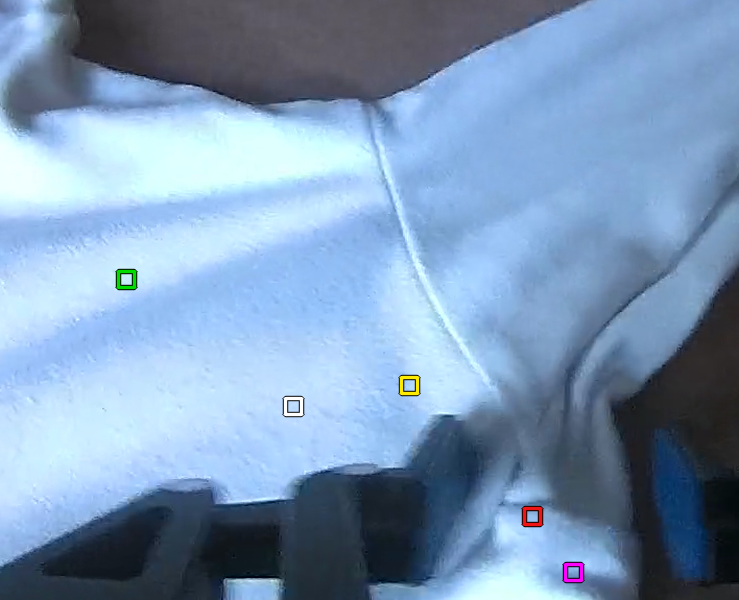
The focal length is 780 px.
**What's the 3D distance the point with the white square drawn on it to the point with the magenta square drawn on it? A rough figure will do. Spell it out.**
seven centimetres

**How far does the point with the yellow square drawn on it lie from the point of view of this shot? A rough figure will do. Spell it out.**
sixteen centimetres

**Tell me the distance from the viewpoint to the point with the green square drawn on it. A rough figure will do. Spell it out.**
eighteen centimetres

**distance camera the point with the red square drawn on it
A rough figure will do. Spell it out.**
fourteen centimetres

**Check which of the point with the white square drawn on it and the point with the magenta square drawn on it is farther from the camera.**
the point with the white square drawn on it

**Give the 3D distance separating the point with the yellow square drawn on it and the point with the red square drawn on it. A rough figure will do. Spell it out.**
four centimetres

